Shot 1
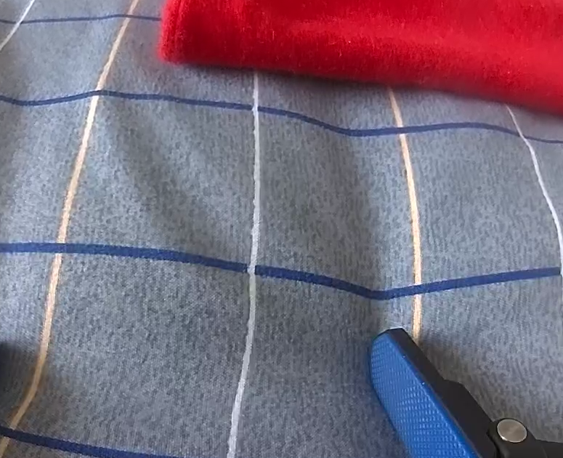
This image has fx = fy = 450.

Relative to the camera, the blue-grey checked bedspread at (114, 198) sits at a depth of 10.1 cm.
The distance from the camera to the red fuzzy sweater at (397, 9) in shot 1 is 15.9 cm.
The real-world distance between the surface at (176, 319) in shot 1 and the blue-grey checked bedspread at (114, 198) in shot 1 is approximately 3.4 cm.
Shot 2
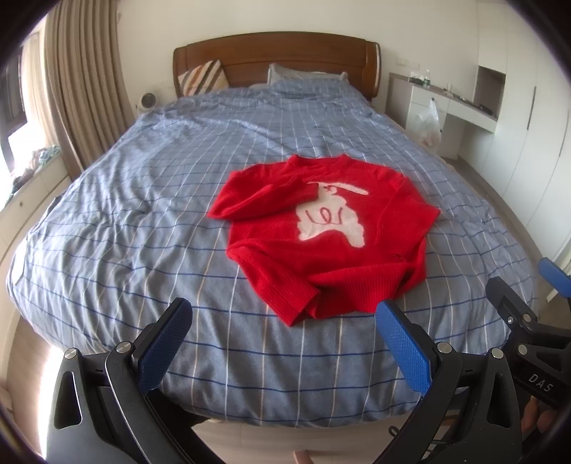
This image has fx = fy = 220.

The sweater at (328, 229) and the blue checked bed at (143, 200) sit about 43.5 cm from each other.
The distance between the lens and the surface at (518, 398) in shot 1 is 9.0 cm.
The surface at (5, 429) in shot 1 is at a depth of 6.8 cm.
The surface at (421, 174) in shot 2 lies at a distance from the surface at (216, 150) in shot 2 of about 62.7 cm.
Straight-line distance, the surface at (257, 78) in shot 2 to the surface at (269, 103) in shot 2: 66.4 cm.
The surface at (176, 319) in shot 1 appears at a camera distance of 8.8 cm.
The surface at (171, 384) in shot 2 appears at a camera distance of 22.4 cm.
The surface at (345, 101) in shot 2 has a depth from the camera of 114.8 cm.
